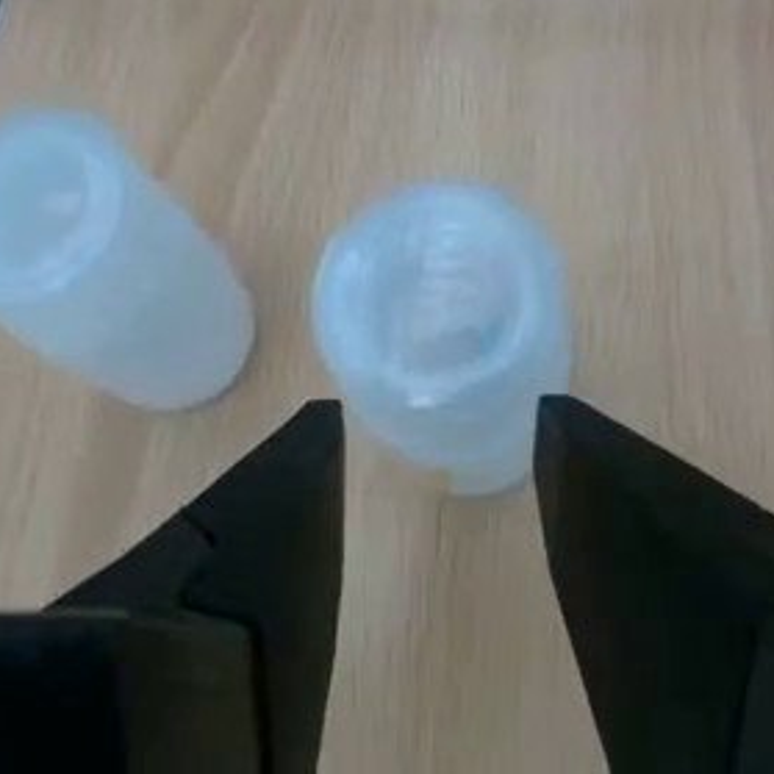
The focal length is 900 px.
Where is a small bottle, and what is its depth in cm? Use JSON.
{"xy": [65, 245], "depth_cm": 12.4}
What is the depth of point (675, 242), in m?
0.17
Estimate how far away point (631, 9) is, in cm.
18.8
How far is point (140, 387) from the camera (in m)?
0.16
